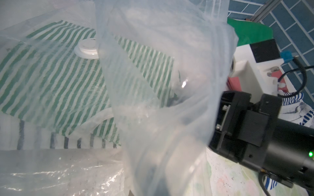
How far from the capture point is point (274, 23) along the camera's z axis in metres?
0.510

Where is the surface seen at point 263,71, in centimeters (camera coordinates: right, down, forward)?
(12.9, -3.1, 13.0)

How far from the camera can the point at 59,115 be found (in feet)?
0.607

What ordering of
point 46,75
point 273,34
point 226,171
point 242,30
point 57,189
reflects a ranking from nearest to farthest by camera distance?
1. point 57,189
2. point 46,75
3. point 226,171
4. point 242,30
5. point 273,34

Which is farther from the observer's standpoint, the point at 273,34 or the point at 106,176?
the point at 273,34

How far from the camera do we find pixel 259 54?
0.128 metres

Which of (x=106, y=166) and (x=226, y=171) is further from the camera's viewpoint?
(x=226, y=171)

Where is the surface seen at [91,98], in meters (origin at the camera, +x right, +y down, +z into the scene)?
(-0.120, 0.000, 0.206)

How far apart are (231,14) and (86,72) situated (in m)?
0.642

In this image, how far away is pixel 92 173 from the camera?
180 millimetres

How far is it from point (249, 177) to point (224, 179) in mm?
75

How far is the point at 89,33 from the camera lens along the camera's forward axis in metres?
0.250

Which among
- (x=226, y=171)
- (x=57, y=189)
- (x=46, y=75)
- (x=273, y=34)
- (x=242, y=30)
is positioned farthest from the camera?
(x=273, y=34)

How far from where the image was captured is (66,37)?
0.237 m

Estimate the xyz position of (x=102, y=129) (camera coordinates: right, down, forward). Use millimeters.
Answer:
(-96, 51, 197)

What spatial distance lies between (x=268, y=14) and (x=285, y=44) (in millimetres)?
154

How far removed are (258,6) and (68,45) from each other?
2.521 ft

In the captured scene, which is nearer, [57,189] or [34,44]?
[57,189]

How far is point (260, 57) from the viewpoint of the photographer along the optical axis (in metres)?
0.127

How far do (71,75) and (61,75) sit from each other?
1.6 centimetres

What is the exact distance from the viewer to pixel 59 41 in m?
0.232

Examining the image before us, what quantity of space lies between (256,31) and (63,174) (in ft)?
2.304

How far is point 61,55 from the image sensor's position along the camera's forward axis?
219mm
